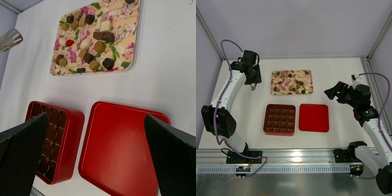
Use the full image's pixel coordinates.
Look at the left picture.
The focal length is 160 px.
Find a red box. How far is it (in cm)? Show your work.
Pixel: (72, 134)
Edge pixels: (41, 179), (58, 107)
Apparent size = sqrt((58 - 41)^2 + (179 - 107)^2) = 74 px
Physical size: about 18.6 cm
Depth = focal length * physical size / apparent size = 160 * 18.6 / 74 = 40.2 cm
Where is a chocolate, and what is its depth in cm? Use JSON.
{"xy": [98, 46], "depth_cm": 40.7}
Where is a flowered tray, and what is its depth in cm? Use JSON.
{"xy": [128, 41], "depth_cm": 37.6}
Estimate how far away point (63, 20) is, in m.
0.538
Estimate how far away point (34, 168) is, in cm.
11.8
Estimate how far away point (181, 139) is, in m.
0.086
